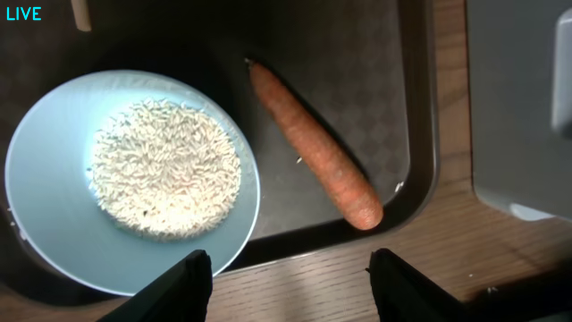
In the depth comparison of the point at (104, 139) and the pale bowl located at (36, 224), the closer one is the pale bowl located at (36, 224).
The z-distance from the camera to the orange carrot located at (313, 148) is 0.174 meters.
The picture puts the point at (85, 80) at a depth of 0.129 meters.
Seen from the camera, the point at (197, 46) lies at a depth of 0.174 meters.
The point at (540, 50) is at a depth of 0.152 meters.
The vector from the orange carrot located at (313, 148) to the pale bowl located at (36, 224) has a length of 0.150 meters.
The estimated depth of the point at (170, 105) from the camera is 0.174 meters.
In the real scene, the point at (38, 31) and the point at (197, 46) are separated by 0.087 meters, point to point.
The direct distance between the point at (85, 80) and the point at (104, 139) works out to 0.054 meters.
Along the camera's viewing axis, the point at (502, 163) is 0.192 meters out.
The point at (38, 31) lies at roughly 0.161 meters from the camera.
